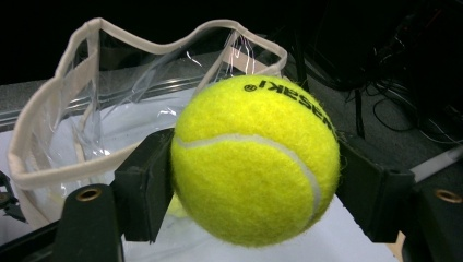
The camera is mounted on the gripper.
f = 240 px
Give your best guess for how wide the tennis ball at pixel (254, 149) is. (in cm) 5.8
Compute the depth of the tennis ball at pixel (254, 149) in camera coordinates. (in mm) 71
